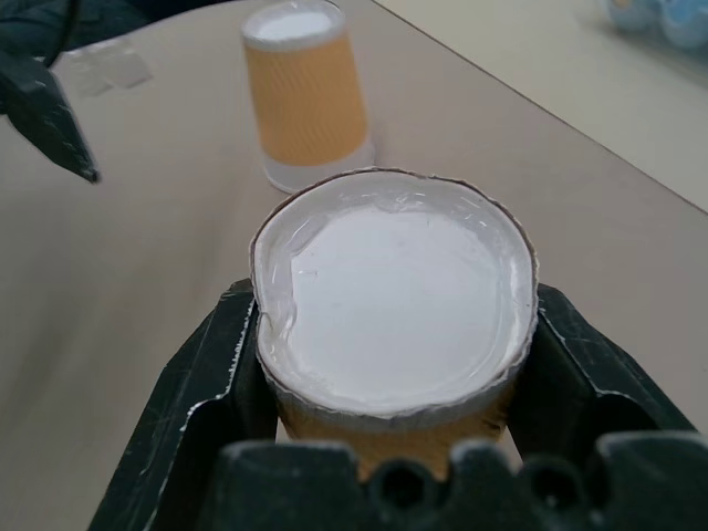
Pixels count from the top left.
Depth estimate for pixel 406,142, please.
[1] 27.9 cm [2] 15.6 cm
1
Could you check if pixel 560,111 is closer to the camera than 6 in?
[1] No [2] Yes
1
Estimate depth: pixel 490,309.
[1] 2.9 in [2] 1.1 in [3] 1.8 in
1
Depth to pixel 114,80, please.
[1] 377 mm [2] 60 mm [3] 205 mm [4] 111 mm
1
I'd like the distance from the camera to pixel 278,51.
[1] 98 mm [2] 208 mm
2
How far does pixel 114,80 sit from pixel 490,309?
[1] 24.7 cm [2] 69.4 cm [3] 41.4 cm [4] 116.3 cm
3
